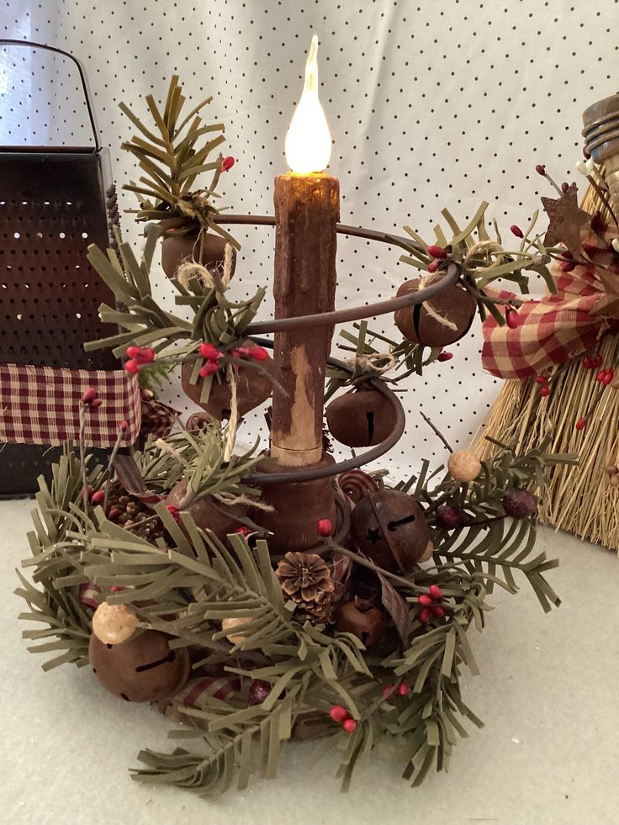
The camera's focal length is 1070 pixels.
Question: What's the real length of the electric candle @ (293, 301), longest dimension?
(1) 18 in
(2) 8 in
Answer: 2

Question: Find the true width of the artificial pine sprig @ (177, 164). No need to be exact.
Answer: 2 in

